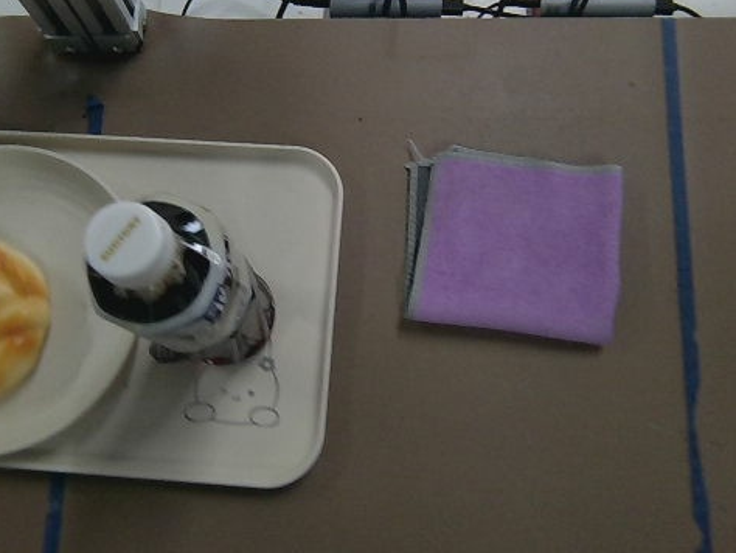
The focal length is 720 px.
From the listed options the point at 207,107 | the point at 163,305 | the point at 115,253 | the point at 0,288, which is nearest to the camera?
the point at 115,253

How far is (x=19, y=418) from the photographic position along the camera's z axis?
1.444ft

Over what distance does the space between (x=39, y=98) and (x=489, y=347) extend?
35.5 cm

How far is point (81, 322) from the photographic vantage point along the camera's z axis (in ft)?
1.495

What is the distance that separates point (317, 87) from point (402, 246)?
129 millimetres

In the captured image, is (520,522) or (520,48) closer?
(520,522)

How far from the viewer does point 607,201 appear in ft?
1.539

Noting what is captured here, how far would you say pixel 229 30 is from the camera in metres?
0.507

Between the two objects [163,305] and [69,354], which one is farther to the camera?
[69,354]

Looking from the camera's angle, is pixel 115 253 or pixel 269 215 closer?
pixel 115 253

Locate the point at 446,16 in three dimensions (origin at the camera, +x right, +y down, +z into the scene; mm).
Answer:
(66, -218, 599)

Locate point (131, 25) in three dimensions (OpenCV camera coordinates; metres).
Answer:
(-0.161, -0.170, 0.475)

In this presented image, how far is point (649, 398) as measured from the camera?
0.460m

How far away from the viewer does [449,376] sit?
0.461m

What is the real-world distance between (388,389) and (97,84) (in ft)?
0.965

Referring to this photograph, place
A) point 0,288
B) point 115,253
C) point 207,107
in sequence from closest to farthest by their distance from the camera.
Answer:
point 115,253 → point 0,288 → point 207,107

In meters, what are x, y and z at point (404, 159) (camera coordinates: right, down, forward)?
(0.025, -0.080, 0.490)

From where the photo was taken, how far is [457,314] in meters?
0.449

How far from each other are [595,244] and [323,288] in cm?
17.5

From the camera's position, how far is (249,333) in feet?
1.355

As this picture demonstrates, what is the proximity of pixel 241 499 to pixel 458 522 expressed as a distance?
0.437 feet

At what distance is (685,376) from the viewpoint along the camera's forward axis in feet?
1.521

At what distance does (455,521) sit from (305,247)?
194 mm
